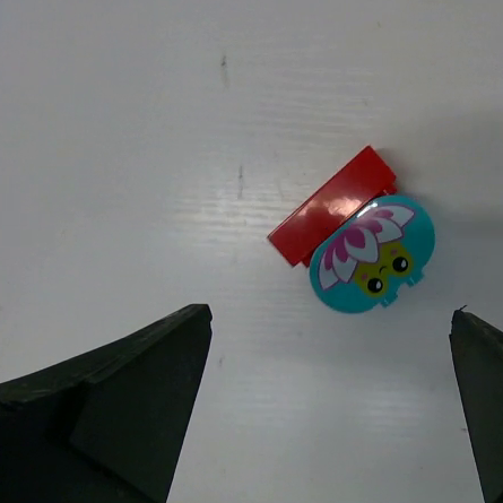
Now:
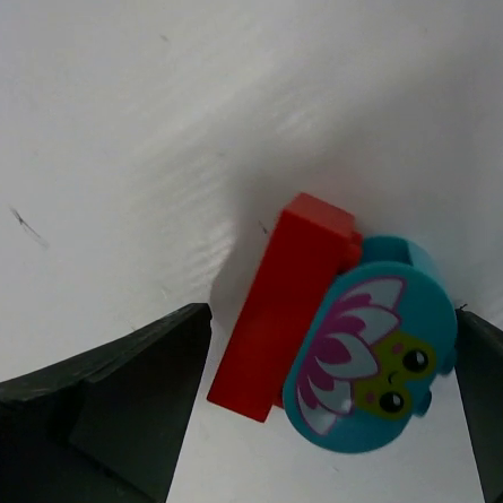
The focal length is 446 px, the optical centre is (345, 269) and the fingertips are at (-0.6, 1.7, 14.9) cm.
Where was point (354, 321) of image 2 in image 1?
[377, 224]
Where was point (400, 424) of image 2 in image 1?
[372, 302]
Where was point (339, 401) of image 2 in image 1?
[345, 271]
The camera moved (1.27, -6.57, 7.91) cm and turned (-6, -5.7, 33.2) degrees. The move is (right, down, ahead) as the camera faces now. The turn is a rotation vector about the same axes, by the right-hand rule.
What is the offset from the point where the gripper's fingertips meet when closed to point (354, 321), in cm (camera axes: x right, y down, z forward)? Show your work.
In image 1: (377, 224)
Lens distortion: small
Corrected for the turn = (377, 224) rotated by (6, 5.7, -33.2) degrees = (376, 155)
Disparity in y = 155 - 321 = -166 px
Pixels from centre = 155 - 269 = -114 px
Depth = (focal length · move down - pixels from centre · move ahead) / disparity = (446 · (-6.57) - (-114) · 7.91) / (-166) = (-2930.22 - (-901.74)) / (-166) = -2028.48 / (-166) = 12.2 cm
Right of the camera = (x - centre x) · depth / focal length = (354 - 345) · 12.2 / 446 = 0.2 cm
Down from the camera = (y - centre y) · depth / focal length = (321 - 269) · 12.2 / 446 = 1.4 cm
From the fingertips = (right, down, depth) - fingertips = (0.2, 1.4, 12.2) - (-0.6, 1.7, 14.9) = (0.8, -0.3, -2.7) cm
Between the fingers? no
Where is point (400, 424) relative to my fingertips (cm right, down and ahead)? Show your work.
In image 1: (372, 302)
Lens distortion: small
Corrected for the turn = (372, 302) rotated by (6, 5.7, -33.2) degrees = (415, 225)
Disparity in y = 225 - 424 = -199 px
Pixels from centre = 225 - 269 = -44 px
Depth = (focal length · move down - pixels from centre · move ahead) / disparity = (446 · (-6.57) - (-44) · 7.91) / (-199) = (-2930.22 - (-348.04)) / (-199) = -2582.18 / (-199) = 13.0 cm
Right of the camera = (x - centre x) · depth / focal length = (400 - 345) · 13.0 / 446 = 1.6 cm
Down from the camera = (y - centre y) · depth / focal length = (424 - 269) · 13.0 / 446 = 4.5 cm
From the fingertips = (right, down, depth) - fingertips = (1.6, 4.5, 13.0) - (-0.6, 1.7, 14.9) = (2.2, 2.8, -1.9) cm
Between the fingers? maybe
